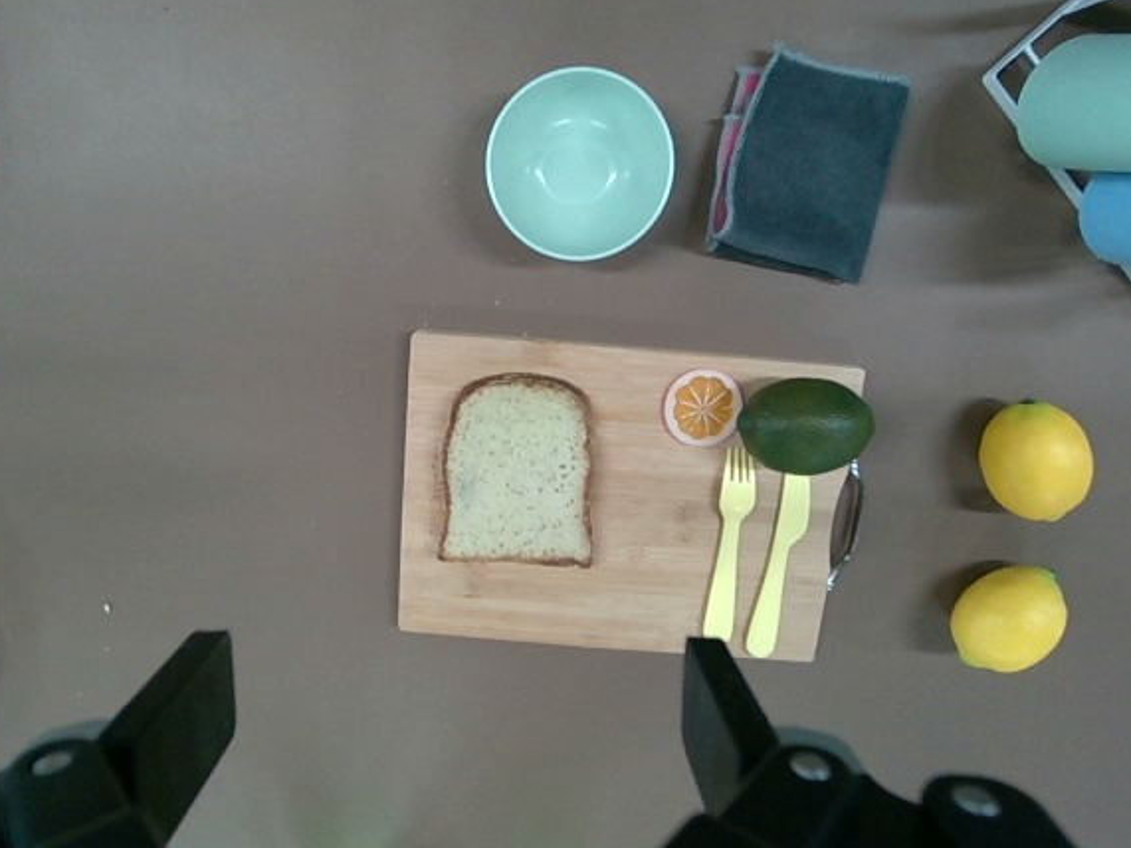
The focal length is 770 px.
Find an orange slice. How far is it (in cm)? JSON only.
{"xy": [702, 407], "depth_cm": 55.8}
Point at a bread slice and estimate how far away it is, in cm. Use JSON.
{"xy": [517, 462], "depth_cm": 57.4}
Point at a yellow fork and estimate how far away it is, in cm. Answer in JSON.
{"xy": [737, 496], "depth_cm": 56.6}
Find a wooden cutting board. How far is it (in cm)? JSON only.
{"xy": [636, 599], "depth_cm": 59.7}
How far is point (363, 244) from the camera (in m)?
0.56
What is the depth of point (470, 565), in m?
0.59
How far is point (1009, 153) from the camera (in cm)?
53.3
